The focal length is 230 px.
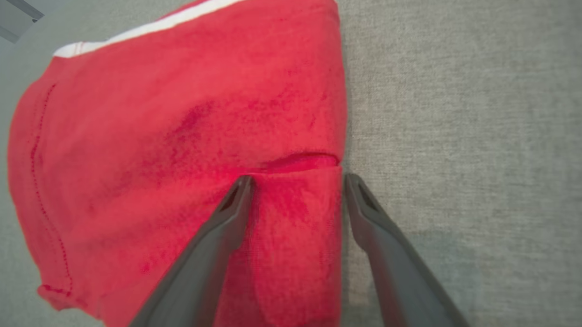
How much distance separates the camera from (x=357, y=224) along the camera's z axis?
8.7cm

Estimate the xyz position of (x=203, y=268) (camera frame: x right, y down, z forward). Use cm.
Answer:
(-2.5, 3.0, 6.5)

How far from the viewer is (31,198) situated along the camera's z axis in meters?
0.158

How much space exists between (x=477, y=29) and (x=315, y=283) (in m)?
0.141

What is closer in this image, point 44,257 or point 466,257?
point 466,257

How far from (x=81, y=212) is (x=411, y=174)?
0.196m

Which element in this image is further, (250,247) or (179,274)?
(250,247)

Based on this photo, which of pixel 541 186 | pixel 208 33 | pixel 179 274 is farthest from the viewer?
pixel 208 33

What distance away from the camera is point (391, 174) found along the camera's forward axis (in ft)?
0.332

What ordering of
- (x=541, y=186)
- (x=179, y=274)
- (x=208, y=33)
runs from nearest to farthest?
(x=179, y=274) < (x=541, y=186) < (x=208, y=33)

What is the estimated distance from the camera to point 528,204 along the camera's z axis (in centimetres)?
8.4

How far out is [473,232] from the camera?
0.287 feet

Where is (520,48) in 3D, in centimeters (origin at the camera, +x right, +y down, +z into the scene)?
(10.4, -5.2, 9.9)

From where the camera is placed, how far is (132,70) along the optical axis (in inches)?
6.31

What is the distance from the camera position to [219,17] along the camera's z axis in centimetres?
14.8

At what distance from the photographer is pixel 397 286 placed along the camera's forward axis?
0.199 ft

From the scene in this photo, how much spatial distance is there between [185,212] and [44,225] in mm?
126

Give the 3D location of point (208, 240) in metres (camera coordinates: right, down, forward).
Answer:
(-0.026, 0.025, 0.073)

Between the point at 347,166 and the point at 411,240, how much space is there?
4.1 cm

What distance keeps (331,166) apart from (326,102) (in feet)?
0.104

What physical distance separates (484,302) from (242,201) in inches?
3.87

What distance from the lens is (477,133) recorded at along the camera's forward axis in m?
0.095

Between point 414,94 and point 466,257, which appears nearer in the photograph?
point 466,257
